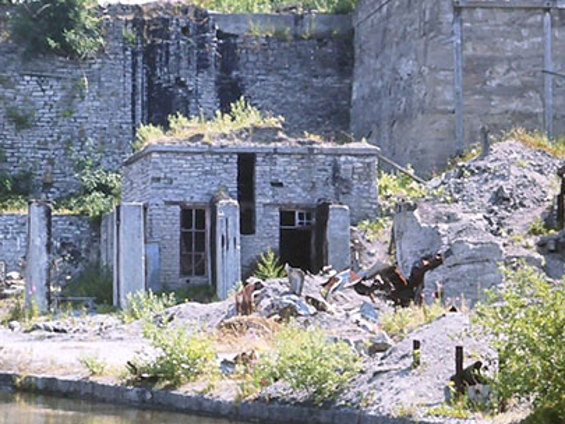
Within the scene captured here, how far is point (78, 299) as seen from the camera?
80.2ft

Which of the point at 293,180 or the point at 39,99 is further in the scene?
the point at 39,99

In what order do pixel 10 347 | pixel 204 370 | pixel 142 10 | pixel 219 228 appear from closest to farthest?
pixel 204 370 < pixel 10 347 < pixel 219 228 < pixel 142 10

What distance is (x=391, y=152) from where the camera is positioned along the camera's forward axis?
29.8m

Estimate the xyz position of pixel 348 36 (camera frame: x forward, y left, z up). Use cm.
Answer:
(3339, -167, 447)

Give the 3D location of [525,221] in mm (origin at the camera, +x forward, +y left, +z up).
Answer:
(21778, -3994, -148)

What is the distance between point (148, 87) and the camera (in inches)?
1284

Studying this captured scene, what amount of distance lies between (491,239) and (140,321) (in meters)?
5.71

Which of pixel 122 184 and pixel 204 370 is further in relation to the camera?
pixel 122 184

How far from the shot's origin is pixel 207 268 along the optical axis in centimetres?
2449

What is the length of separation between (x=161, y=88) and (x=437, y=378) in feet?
66.4

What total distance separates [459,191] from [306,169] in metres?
2.97

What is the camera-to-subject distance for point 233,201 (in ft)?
77.3

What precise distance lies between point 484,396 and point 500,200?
10810mm

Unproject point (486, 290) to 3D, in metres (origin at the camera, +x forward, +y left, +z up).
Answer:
(12.31, -1.90, -0.73)

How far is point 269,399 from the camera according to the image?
1405 cm

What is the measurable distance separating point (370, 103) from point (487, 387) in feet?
64.2

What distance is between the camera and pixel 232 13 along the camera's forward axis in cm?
3309

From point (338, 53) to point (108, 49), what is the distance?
5850 millimetres

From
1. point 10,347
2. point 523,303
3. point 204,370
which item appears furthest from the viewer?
point 10,347

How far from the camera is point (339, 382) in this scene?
13.8 meters

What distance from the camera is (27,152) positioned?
3159 centimetres

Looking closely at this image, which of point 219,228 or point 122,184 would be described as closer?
point 219,228
